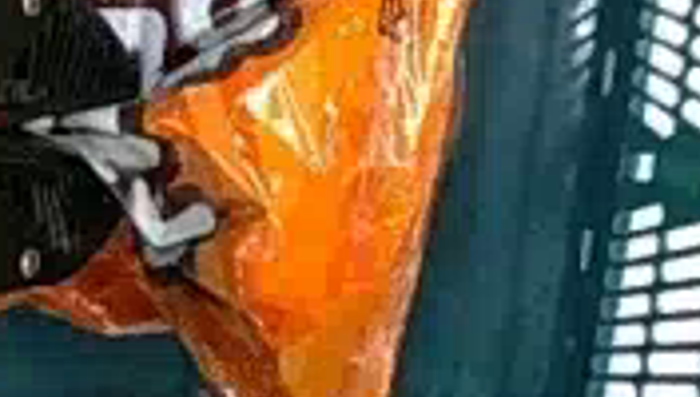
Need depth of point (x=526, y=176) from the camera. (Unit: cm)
28.2cm

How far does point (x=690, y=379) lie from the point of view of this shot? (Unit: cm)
24.3cm

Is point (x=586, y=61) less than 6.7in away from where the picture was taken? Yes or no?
No

